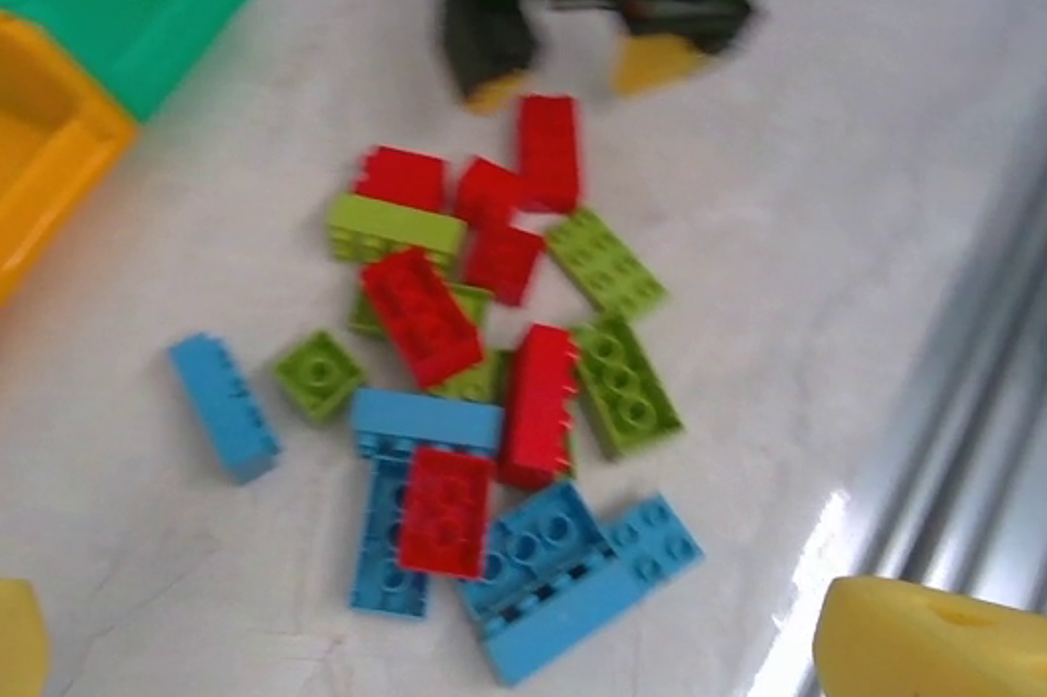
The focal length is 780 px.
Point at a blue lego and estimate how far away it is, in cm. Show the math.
Position in the image: (240, 433)
Edge pixels: (191, 336), (261, 475)
Apparent size = sqrt((261 - 191)**2 + (475 - 336)**2) = 156 px
Actual size ~ 6.9 cm
Distance from the camera = focal length * actual size / apparent size = 780 * 6.9 / 156 = 34.5 cm
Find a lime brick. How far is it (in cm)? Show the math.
Position in the image: (585, 247)
Edge pixels: (561, 222), (643, 312)
Apparent size = sqrt((643 - 561)**2 + (312 - 222)**2) = 122 px
Actual size ~ 6.1 cm
Distance from the camera = focal length * actual size / apparent size = 780 * 6.1 / 122 = 39.0 cm
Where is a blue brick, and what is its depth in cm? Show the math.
Position in the image: (392, 423)
Edge pixels: (352, 422), (499, 431)
Apparent size = sqrt((499 - 352)**2 + (431 - 422)**2) = 147 px
Actual size ~ 6.3 cm
Distance from the camera = focal length * actual size / apparent size = 780 * 6.3 / 147 = 33.4 cm
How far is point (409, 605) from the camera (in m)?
0.311
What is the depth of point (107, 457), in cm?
35.5
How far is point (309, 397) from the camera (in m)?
0.349
